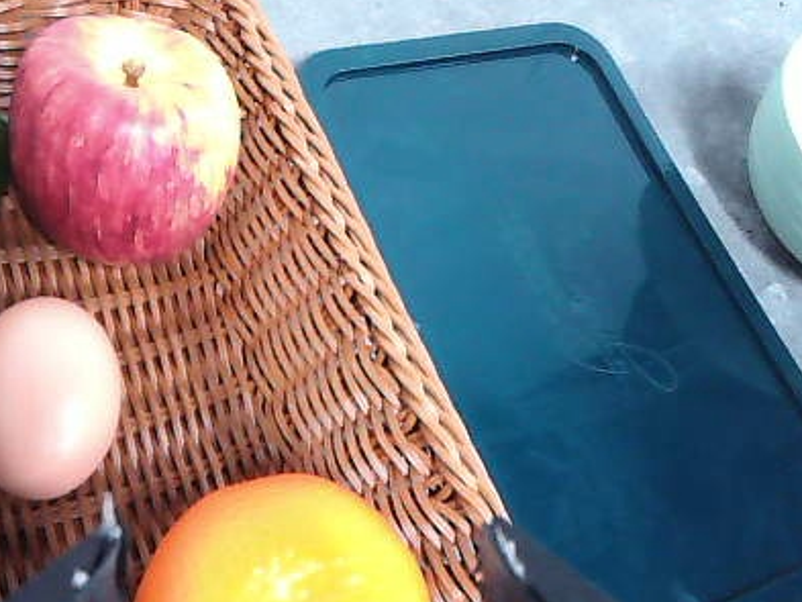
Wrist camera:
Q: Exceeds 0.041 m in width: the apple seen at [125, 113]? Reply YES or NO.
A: YES
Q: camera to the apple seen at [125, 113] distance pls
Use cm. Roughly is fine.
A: 26
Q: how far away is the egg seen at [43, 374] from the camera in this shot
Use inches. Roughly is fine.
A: 10
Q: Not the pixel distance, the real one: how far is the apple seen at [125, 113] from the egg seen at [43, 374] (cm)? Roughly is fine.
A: 8
